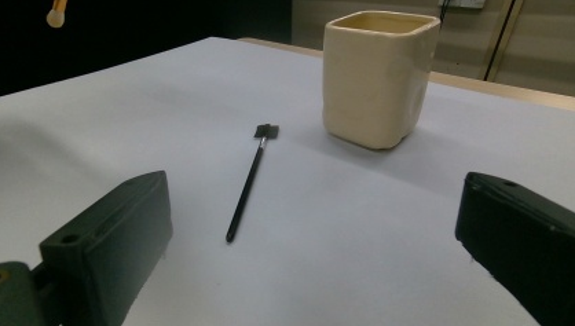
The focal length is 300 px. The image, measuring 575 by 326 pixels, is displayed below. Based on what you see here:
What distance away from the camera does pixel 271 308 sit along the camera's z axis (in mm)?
172

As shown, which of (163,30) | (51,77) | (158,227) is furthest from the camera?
(163,30)

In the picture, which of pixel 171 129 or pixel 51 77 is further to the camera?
pixel 51 77

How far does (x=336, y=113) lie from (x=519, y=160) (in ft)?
0.558

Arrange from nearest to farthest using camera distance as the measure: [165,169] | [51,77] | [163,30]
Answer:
1. [165,169]
2. [51,77]
3. [163,30]

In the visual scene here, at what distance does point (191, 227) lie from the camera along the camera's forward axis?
0.225 meters

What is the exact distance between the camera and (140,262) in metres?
0.071

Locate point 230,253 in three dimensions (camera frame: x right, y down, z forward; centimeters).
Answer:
(-3.9, 6.2, 20.4)

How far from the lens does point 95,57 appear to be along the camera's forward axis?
2.624 ft

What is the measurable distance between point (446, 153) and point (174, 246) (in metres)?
0.252

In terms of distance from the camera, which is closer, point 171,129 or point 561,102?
point 171,129

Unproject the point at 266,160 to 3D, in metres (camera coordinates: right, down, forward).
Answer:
(-0.020, -0.003, 0.289)

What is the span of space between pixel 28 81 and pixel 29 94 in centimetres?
34.6

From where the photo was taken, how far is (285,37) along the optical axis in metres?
1.436

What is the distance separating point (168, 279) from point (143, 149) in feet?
0.563

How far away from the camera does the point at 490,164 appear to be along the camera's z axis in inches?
10.51

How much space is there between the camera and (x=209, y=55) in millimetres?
574

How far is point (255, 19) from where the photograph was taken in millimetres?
1229

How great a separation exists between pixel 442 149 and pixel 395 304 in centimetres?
17.7

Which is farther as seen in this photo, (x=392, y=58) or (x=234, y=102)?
(x=234, y=102)

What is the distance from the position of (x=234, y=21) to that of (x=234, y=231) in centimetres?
111.1

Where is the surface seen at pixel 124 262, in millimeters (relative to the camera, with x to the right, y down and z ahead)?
(-36, 22, 65)

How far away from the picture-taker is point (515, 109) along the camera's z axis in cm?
34.9
